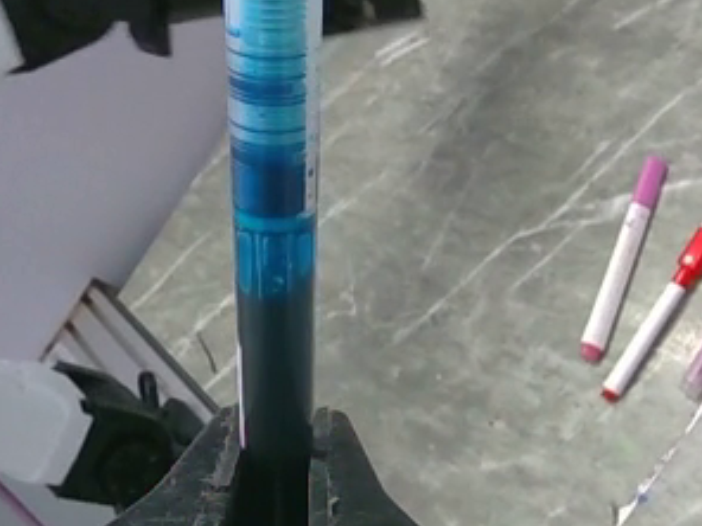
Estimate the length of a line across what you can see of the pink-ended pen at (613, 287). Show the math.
Actual size ≈ 12.5 cm
Edges: (588, 361), (659, 157)
Size in pixels = √((659 - 588)² + (361 - 157)²) = 216 px
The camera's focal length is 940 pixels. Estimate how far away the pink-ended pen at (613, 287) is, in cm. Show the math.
Depth = focal length · actual size / size in pixels = 940 · 12.5 / 216 = 54.4 cm
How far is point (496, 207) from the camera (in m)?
0.603
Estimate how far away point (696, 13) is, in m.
0.560
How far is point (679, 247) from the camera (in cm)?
50.9
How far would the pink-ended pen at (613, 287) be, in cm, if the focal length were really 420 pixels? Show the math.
Depth = focal length · actual size / size in pixels = 420 · 12.5 / 216 = 24.3 cm
